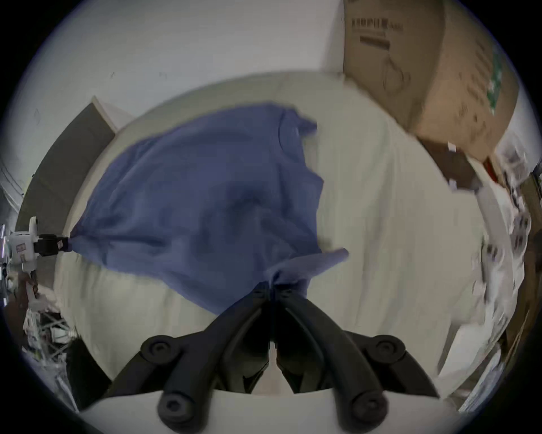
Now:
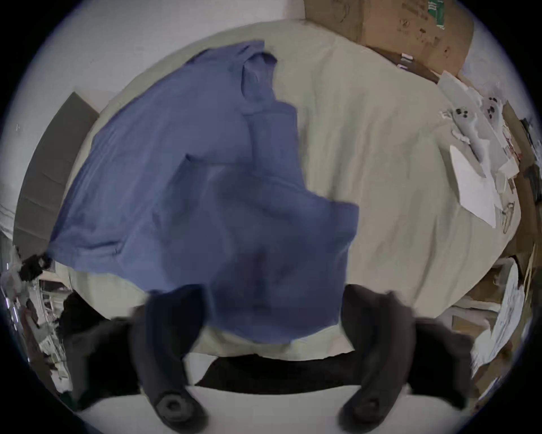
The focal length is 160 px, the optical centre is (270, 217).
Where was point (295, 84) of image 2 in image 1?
[348, 278]
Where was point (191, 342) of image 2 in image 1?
on the gripper
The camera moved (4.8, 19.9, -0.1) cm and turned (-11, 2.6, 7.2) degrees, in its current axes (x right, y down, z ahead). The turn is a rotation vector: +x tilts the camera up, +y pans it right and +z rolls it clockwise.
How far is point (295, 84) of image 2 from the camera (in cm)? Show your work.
Match in image 1: (348, 278)
Lens distortion: too large to triangulate
Estimated depth ≈ 16.2 cm
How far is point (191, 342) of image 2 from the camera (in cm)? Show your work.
Match in image 1: it moves with the camera, so can't triangulate
Estimated depth ≈ 9.1 cm
